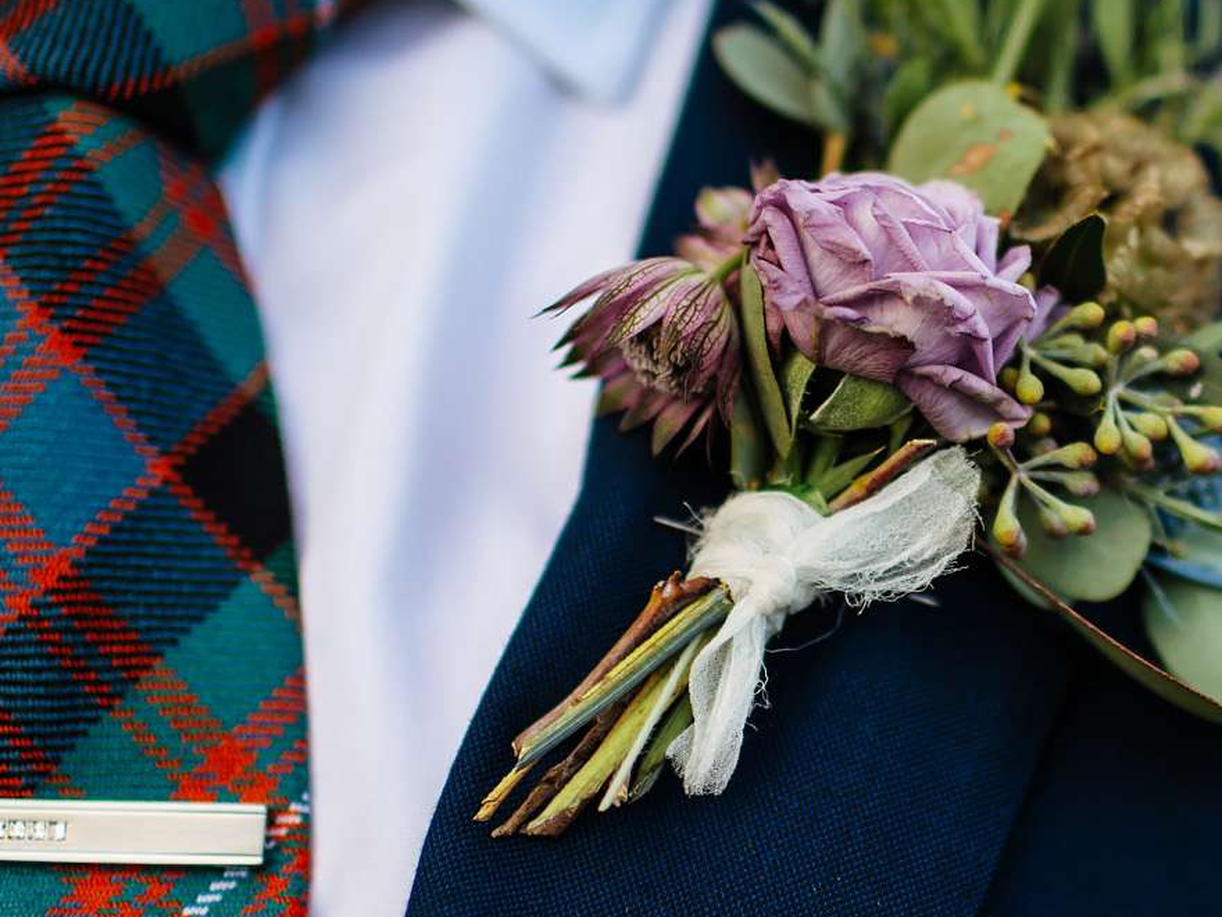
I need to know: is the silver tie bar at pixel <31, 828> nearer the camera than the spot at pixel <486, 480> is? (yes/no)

yes

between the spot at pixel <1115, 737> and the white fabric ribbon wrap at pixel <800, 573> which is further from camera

the spot at pixel <1115, 737>

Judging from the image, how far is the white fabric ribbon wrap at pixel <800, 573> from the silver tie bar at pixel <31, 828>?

around 10.0cm

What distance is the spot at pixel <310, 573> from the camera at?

around 29.0cm

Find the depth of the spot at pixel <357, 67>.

around 32.4cm

